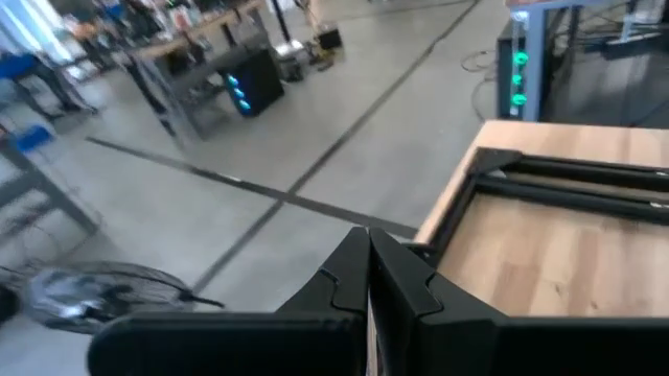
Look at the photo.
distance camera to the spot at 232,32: 334 cm.
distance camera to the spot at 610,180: 40 cm.
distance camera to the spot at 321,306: 6 cm.
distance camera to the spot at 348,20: 493 cm.
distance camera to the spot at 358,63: 358 cm.
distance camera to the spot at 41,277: 109 cm.
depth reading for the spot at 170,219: 221 cm.
